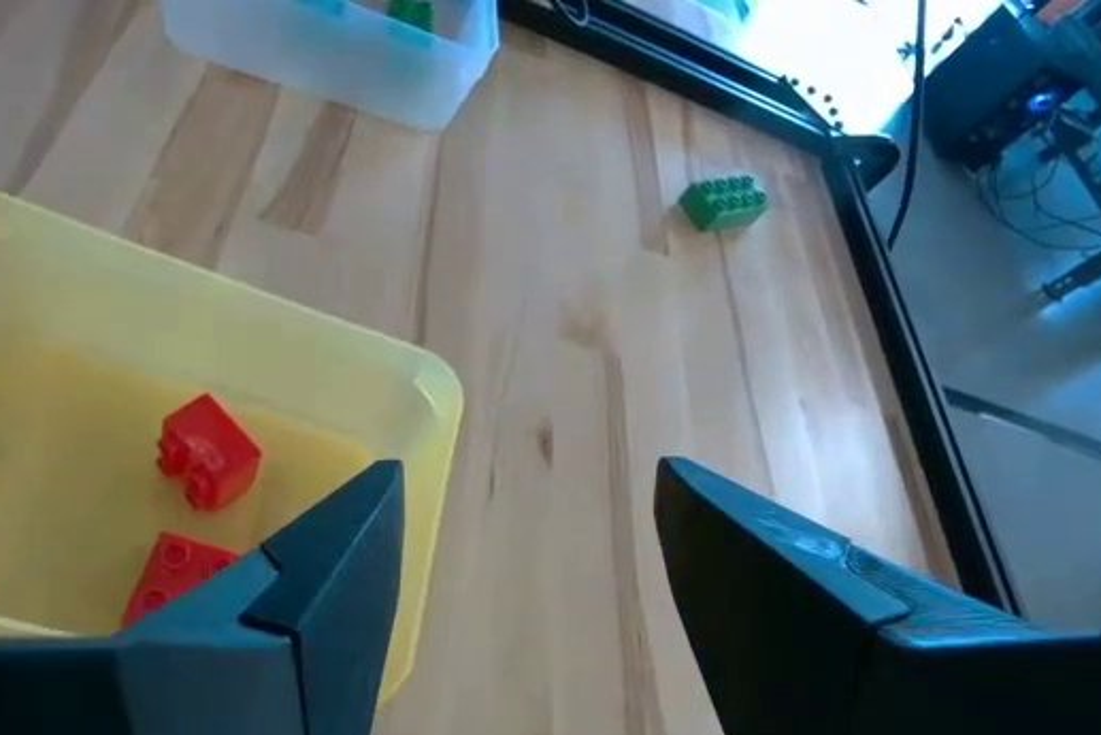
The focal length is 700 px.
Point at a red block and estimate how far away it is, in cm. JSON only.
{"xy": [209, 450], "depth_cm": 24.6}
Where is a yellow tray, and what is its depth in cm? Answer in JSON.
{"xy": [9, 348], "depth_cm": 26.5}
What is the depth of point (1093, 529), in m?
1.972
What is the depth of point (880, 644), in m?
0.060
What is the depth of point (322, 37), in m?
0.372
